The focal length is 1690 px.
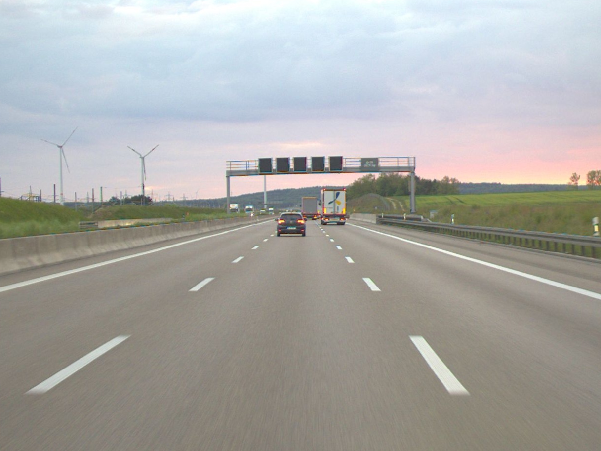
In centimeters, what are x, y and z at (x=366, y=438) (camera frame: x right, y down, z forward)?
(43, 139, 1110)

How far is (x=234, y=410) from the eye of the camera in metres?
12.6

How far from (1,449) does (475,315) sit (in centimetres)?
1384

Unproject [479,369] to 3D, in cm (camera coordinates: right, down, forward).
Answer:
(167, 133, 1574)

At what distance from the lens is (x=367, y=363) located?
16.4m

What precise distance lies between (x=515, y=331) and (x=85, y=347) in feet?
17.6

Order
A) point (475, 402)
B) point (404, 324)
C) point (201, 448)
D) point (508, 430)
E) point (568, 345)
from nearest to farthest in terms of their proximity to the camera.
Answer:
point (201, 448) → point (508, 430) → point (475, 402) → point (568, 345) → point (404, 324)

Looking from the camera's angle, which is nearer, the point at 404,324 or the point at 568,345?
the point at 568,345

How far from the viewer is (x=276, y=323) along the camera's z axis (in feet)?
72.3

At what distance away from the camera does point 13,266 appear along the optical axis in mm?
38015

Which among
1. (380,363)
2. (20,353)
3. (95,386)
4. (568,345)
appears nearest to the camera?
(95,386)

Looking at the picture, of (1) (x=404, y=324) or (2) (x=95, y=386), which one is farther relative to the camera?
(1) (x=404, y=324)

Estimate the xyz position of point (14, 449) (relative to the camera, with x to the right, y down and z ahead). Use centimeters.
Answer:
(-179, 139, 1062)

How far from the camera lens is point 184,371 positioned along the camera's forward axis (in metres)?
15.7

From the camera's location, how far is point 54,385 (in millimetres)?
14435

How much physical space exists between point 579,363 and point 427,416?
463cm

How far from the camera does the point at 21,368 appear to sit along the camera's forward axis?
16004 millimetres

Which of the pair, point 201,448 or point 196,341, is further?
point 196,341

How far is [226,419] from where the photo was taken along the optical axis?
12.2 m

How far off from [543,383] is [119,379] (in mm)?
3721

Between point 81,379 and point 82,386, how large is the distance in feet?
1.64

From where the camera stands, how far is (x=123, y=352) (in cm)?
1759

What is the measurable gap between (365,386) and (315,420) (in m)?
2.25
